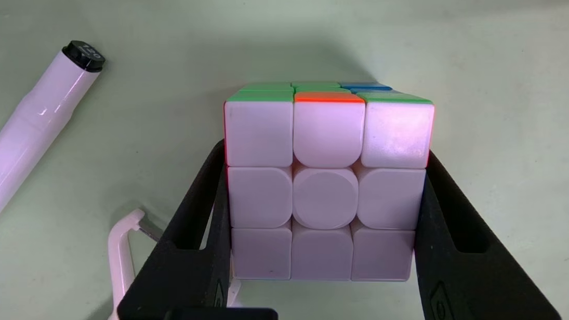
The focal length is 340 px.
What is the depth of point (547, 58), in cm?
13.8
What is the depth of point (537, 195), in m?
0.156
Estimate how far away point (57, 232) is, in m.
0.163
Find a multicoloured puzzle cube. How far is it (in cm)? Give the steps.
Position in the image: (327, 139)
Edge pixels: (228, 180), (423, 182)
Apparent size = sqrt((423 - 228)^2 + (182 - 180)^2) = 195 px
True size: about 5.9 cm
Depth = focal length * true size / apparent size = 340 * 5.9 / 195 = 10.3 cm
